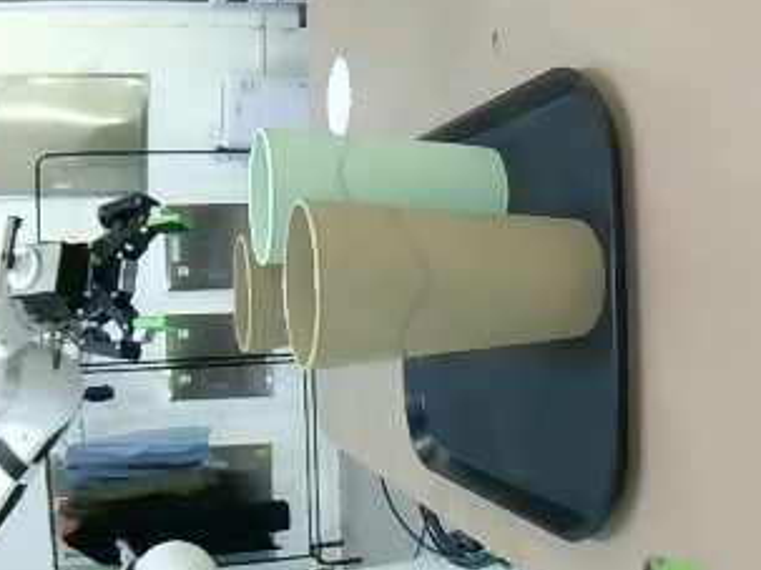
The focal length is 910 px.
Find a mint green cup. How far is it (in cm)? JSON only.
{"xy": [438, 177], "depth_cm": 56.1}
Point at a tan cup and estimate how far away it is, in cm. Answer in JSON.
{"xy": [388, 282], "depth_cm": 42.6}
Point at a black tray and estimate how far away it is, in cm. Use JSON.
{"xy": [523, 423], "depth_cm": 56.5}
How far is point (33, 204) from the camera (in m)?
4.068
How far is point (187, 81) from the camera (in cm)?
427.7
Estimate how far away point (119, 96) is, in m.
4.190
